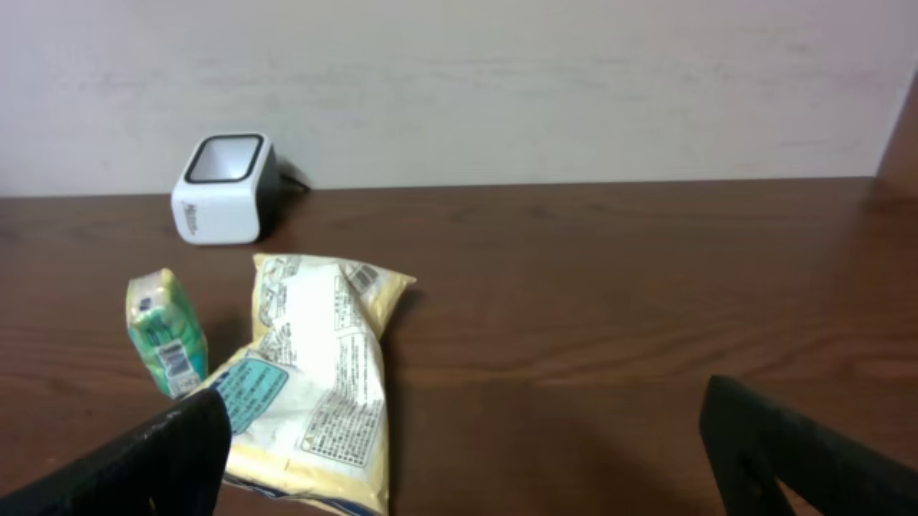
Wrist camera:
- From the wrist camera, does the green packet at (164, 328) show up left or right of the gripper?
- Left.
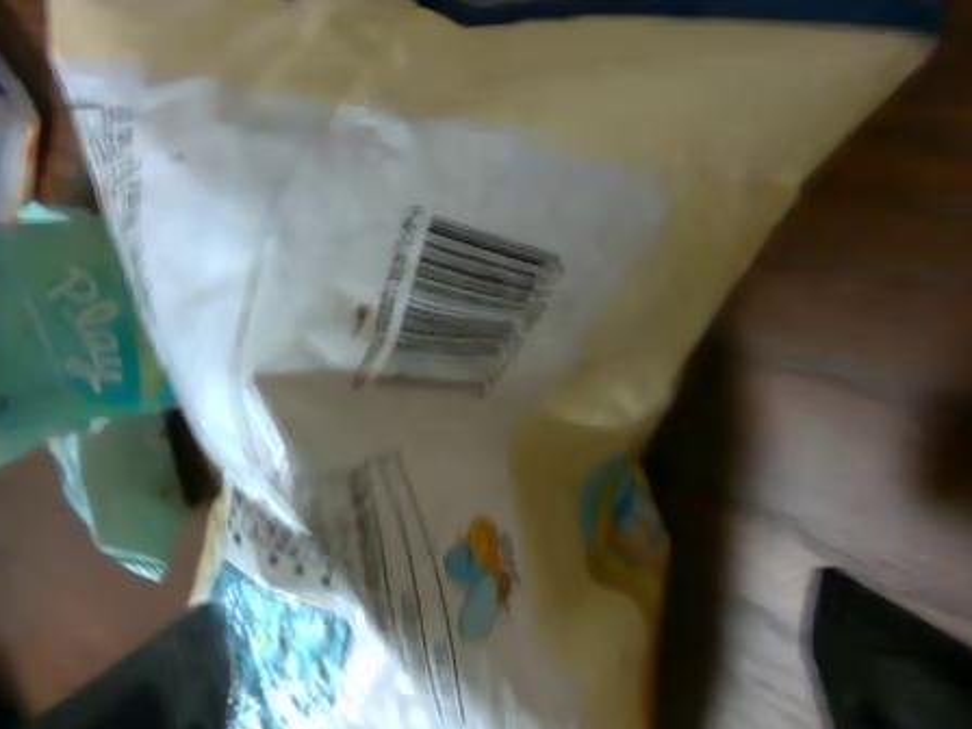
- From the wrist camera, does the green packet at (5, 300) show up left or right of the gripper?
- Left.
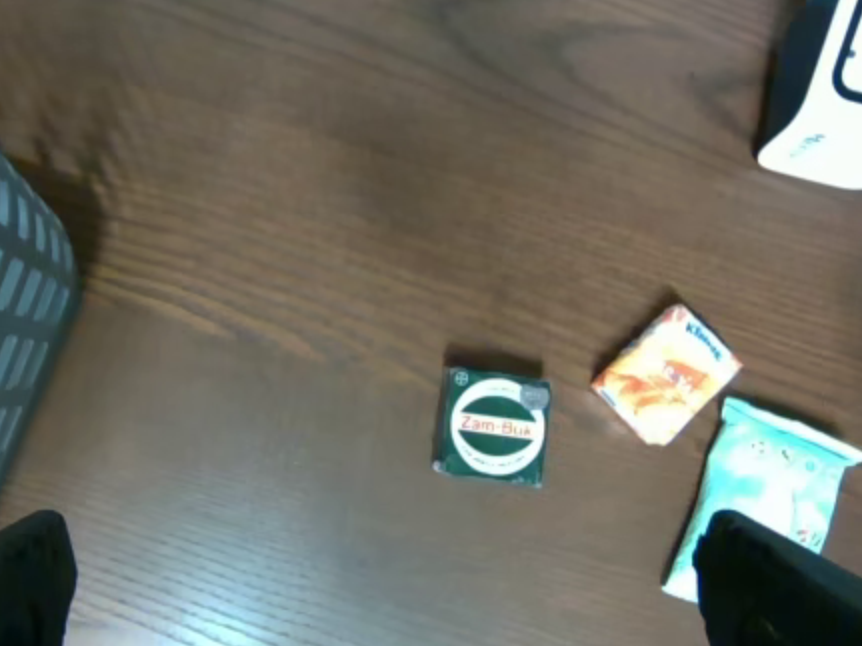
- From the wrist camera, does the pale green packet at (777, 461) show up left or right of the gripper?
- Right.
